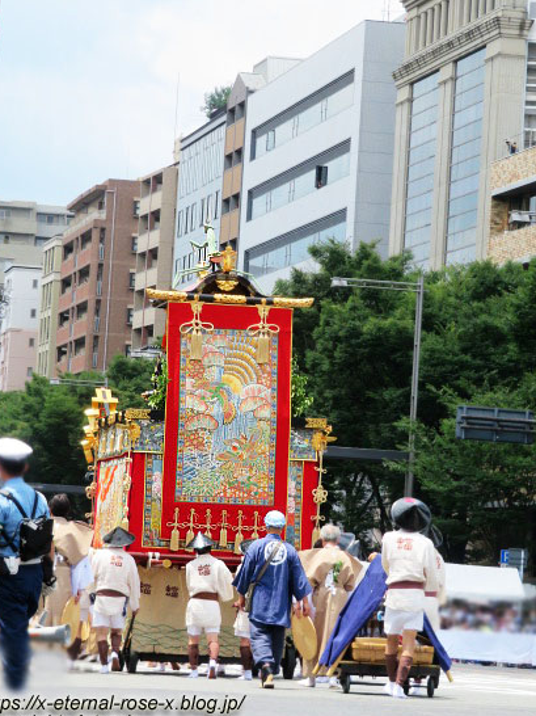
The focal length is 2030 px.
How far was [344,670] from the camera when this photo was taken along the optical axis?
745 inches

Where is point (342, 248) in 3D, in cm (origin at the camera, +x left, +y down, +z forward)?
(-206, -301, 5578)

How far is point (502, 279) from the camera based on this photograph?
2050 inches

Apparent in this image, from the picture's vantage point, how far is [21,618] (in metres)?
11.3

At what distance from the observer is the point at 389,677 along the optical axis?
17.9 metres

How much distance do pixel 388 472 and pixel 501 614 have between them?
118 feet

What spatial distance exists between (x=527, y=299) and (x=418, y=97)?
1511 inches

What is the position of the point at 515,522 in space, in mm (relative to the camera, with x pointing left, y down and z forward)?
(-5809, 3857, 47585)

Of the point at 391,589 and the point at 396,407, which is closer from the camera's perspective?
the point at 391,589

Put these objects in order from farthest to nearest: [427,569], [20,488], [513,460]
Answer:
1. [513,460]
2. [427,569]
3. [20,488]

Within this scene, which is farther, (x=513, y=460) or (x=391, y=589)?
(x=513, y=460)

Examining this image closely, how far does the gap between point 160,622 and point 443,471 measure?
79.9 ft

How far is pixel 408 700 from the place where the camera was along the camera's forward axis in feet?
57.0

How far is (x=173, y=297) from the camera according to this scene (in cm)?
2382

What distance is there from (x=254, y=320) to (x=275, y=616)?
6.46m

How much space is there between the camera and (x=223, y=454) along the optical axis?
77.3 ft

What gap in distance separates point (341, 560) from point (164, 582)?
7.61 ft

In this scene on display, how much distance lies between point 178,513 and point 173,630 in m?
1.35

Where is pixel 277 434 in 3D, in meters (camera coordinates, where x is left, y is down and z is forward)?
(-0.11, 0.90, 23.78)

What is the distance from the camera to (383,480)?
51574mm

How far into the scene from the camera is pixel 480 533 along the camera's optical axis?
48745mm

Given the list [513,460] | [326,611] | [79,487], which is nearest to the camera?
[326,611]

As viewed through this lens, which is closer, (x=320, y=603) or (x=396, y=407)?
(x=320, y=603)
